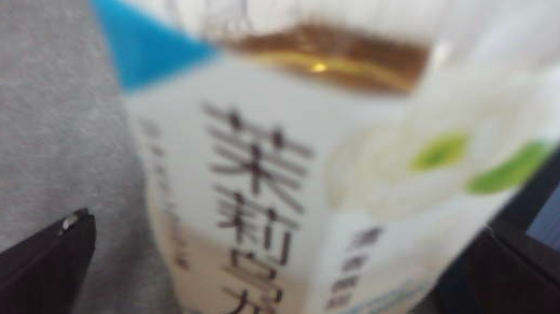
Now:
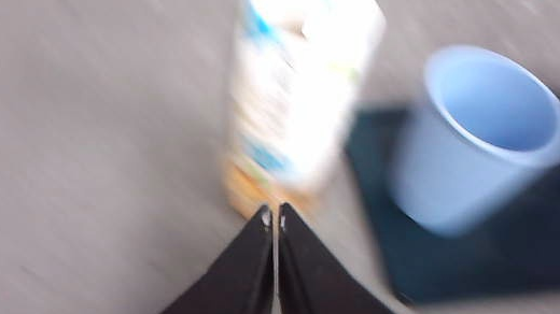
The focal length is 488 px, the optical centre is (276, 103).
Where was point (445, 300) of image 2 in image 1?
out of view
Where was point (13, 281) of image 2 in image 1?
out of view
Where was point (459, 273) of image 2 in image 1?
out of view
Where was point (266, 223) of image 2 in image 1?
on the gripper
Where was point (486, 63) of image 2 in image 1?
out of view
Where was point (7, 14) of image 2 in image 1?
out of view
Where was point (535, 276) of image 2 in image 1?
out of view
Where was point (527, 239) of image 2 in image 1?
out of view
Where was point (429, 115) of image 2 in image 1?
out of view
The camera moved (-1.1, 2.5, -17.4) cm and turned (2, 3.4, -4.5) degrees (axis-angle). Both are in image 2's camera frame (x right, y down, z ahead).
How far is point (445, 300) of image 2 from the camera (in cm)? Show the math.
Same point in image 1: out of view, so can't triangulate
Estimated depth: about 31.1 cm
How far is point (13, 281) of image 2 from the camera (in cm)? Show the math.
Same point in image 1: out of view, so can't triangulate
Estimated depth: about 28.6 cm
